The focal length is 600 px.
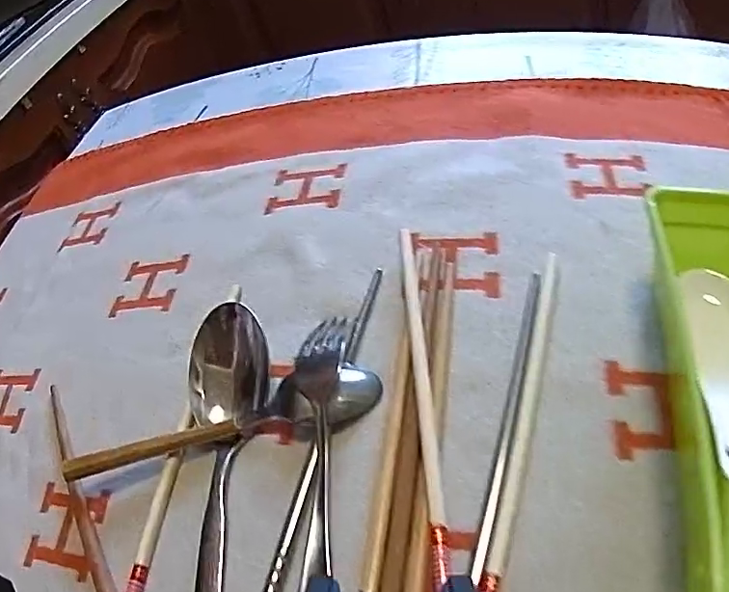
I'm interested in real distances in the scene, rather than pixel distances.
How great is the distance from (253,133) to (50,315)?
0.624 feet

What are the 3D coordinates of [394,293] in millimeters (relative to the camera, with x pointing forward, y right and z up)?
(277, 14, 1)

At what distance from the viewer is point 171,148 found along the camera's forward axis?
445mm

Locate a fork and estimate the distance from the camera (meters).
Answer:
(321, 355), 0.242 meters

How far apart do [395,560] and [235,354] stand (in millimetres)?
112

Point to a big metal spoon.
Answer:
(225, 374)

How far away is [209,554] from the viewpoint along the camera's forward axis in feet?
0.678

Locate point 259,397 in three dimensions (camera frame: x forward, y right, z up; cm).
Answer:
(24.3, -4.4, -4.2)

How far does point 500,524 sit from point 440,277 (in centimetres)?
12.6

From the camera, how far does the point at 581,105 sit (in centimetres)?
35.5

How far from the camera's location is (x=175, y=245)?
35.1 cm

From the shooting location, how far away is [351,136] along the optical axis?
382 mm

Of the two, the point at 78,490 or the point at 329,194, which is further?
the point at 329,194

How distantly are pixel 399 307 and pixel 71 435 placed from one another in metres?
0.178

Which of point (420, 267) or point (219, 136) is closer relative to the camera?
point (420, 267)

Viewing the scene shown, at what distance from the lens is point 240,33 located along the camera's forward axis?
97.1 centimetres

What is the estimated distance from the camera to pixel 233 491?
22.6 centimetres

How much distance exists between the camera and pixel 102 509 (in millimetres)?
236

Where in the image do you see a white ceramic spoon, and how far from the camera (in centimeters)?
[724,355], 19.8 centimeters
